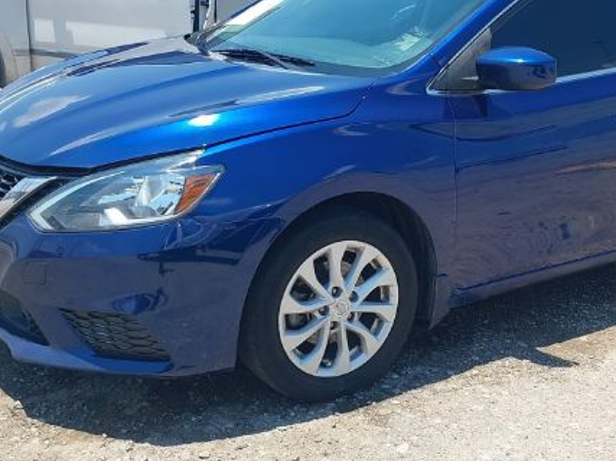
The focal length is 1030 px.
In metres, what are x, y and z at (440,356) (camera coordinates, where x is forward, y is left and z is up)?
(4.27, -0.55, -0.52)

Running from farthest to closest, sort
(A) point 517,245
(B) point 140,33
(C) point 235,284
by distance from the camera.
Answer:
(B) point 140,33
(A) point 517,245
(C) point 235,284

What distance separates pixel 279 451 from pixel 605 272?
97.8 inches

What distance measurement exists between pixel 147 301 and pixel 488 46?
169cm

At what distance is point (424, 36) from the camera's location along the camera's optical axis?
13.5 feet

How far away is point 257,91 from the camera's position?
376 cm

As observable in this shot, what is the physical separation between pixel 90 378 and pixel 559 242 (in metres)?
1.98

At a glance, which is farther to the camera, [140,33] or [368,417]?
[140,33]

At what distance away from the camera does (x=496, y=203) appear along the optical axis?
4.04 metres

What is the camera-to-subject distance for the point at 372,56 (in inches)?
162

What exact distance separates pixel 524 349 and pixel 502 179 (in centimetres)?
79

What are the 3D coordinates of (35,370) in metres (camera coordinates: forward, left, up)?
(4.08, 1.05, -0.54)

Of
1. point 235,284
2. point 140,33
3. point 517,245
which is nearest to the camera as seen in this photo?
point 235,284

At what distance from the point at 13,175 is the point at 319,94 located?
1.10m

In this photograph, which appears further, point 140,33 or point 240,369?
point 140,33

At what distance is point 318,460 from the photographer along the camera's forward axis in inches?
136

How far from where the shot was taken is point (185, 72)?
13.4ft

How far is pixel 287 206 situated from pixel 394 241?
51 centimetres

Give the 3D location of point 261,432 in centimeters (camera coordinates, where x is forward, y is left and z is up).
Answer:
(363, 16, -70)

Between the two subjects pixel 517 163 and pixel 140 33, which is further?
pixel 140 33

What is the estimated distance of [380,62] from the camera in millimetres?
4039

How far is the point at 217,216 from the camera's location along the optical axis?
3380 millimetres

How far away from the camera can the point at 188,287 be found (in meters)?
3.40
